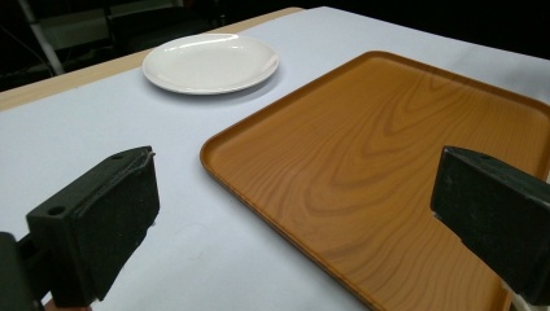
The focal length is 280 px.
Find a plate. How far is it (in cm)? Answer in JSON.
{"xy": [209, 62], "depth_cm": 44.3}
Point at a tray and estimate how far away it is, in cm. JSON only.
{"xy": [327, 161], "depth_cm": 28.4}
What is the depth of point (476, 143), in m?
0.315
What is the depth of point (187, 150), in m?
0.295
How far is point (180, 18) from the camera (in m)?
1.244
